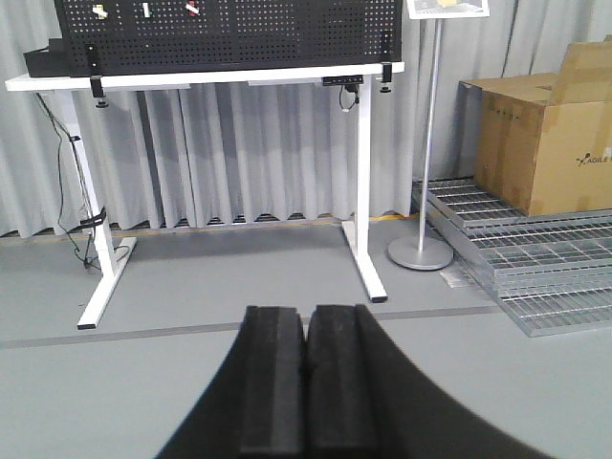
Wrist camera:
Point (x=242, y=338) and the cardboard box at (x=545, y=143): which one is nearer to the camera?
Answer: Point (x=242, y=338).
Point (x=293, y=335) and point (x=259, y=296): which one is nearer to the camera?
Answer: Point (x=293, y=335).
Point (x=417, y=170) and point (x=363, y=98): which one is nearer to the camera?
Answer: Point (x=363, y=98).
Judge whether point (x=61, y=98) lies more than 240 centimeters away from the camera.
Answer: Nope.
